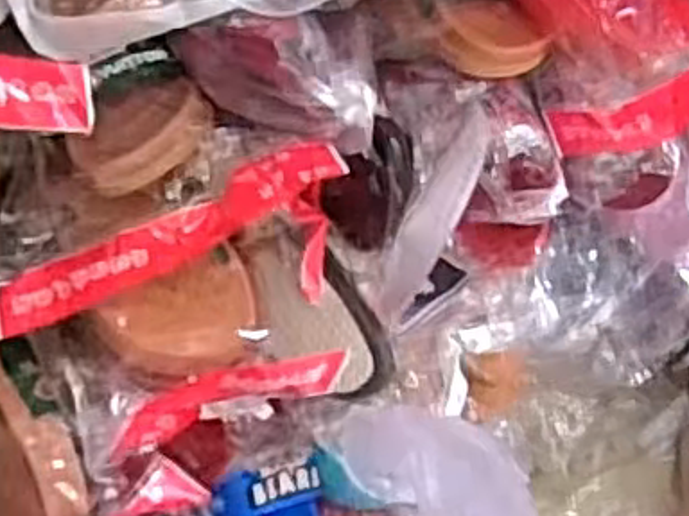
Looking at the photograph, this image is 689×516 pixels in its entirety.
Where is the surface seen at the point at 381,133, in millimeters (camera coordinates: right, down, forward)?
(24, -75, 647)

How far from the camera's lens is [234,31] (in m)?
0.590

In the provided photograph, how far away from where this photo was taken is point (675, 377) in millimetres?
957

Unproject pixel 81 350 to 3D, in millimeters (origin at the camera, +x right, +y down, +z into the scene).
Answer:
(-141, 49, 640)

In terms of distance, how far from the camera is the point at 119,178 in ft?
1.997

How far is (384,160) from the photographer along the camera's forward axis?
2.136 feet

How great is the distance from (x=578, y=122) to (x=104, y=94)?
0.283 meters

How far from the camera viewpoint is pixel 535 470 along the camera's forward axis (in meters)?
0.915

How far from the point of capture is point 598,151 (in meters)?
0.677

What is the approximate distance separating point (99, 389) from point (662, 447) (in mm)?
524

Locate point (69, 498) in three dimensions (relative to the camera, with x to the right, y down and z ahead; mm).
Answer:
(-146, 130, 642)

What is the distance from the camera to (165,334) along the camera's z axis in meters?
0.627

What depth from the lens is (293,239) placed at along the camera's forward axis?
0.704 meters

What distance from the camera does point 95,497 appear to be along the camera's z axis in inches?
25.90

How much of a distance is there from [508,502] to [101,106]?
0.316m

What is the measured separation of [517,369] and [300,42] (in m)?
0.388
